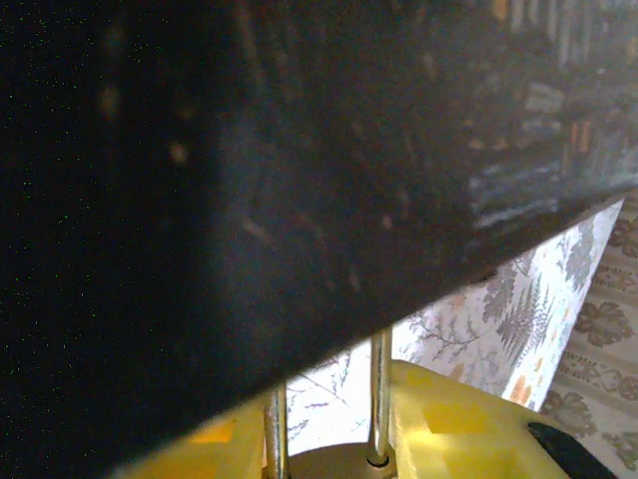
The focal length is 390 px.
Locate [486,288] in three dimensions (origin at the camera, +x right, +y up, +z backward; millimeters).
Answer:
(125, -37, -294)

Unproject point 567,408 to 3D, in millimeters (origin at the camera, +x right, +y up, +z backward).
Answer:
(344, -236, -538)

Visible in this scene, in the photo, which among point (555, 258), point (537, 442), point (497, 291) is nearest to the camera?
point (537, 442)

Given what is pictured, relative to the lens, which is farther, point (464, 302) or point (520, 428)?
point (464, 302)

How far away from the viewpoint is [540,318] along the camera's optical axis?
0.413m

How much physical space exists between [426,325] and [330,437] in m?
0.089

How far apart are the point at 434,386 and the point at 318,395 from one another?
0.411 ft

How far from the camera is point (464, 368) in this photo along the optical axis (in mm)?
303

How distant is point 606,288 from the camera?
1.861 feet

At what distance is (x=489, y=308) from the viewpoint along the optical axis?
0.308 meters

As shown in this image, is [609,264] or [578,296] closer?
[578,296]

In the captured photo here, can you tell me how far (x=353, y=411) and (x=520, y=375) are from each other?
0.942 feet

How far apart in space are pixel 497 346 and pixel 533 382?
16.6 cm

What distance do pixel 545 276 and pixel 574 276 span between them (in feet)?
0.360

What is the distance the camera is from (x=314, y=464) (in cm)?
7.7

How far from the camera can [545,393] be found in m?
0.562

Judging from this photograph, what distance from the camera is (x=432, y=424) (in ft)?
0.212

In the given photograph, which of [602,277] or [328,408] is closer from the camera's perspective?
[328,408]

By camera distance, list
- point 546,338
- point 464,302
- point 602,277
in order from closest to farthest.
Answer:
point 464,302 → point 546,338 → point 602,277

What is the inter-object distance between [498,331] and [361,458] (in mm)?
297

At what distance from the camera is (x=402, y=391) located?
0.072 metres

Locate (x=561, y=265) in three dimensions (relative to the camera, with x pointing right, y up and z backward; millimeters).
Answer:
(259, -28, -416)

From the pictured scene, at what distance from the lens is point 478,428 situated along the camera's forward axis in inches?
2.44
